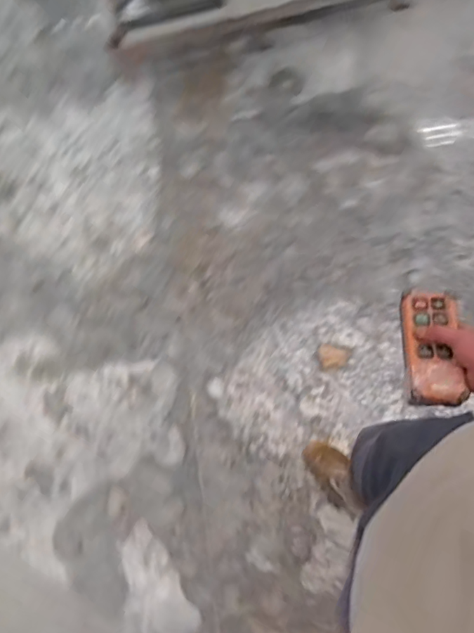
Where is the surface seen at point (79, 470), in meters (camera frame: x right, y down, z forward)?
(-0.420, 0.412, 1.308)

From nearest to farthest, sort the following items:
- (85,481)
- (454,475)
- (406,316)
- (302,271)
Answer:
(454,475) → (406,316) → (85,481) → (302,271)

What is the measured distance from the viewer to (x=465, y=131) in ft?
4.681

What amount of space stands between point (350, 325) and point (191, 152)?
0.738 meters

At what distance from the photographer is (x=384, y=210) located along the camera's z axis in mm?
1421

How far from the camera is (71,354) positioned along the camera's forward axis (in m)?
1.404

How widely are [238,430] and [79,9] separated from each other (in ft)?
4.565

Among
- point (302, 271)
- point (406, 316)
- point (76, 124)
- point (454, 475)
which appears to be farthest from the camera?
point (76, 124)

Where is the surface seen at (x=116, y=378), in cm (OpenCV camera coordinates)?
(-33.9, 17.4, 138.7)

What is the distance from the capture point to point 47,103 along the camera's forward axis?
1570 millimetres

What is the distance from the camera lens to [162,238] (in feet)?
4.887

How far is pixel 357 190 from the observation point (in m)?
1.468

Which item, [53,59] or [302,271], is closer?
[302,271]

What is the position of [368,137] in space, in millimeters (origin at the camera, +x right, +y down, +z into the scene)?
(406, -550, 1506)

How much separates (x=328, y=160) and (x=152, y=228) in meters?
0.580

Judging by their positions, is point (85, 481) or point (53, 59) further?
point (53, 59)

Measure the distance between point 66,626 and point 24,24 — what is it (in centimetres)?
163.5

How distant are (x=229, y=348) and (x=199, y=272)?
25.7 cm

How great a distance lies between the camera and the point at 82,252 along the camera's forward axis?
1.565 metres

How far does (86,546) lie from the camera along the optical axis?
1.236 metres

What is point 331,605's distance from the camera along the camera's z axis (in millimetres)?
1150

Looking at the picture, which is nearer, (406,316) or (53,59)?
(406,316)

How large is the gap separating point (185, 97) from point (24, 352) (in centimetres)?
94.0
